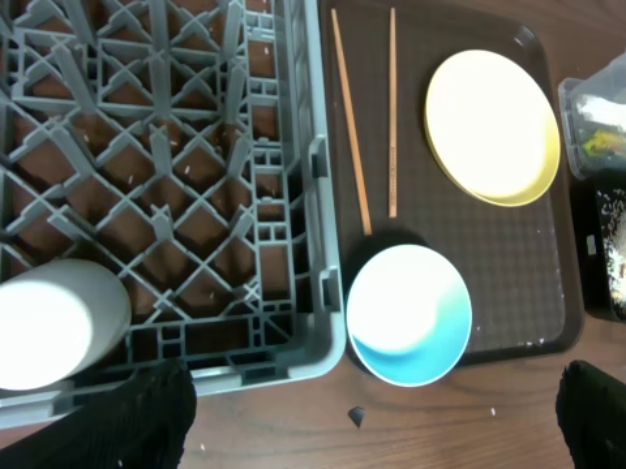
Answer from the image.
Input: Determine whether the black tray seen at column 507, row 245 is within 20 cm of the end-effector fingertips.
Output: Nope
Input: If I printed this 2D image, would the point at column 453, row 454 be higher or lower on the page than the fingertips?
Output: Lower
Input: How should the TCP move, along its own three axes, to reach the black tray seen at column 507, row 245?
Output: 15.4 cm right, then 14.8 cm down, then 35.2 cm forward
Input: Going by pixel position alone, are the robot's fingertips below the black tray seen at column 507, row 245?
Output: Yep
